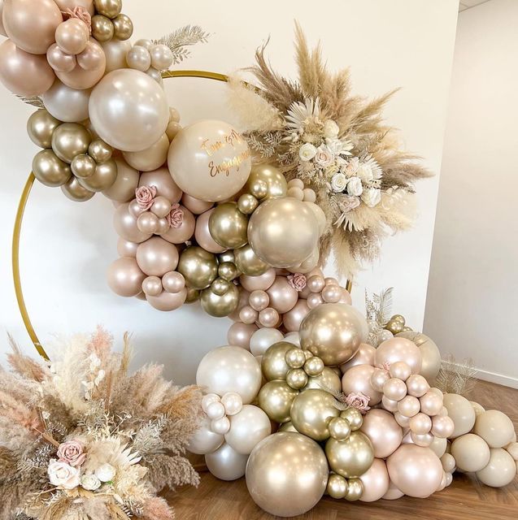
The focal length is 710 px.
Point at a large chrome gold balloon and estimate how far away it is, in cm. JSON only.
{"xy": [287, 474], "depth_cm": 356.4}
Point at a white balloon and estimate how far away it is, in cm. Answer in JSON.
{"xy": [230, 373], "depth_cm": 395.7}
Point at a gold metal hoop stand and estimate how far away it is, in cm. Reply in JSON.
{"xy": [26, 200], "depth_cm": 409.9}
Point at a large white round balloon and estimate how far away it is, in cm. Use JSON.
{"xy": [210, 160], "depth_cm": 366.2}
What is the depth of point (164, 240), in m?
3.918
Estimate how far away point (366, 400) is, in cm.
388.1
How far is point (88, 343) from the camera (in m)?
3.637
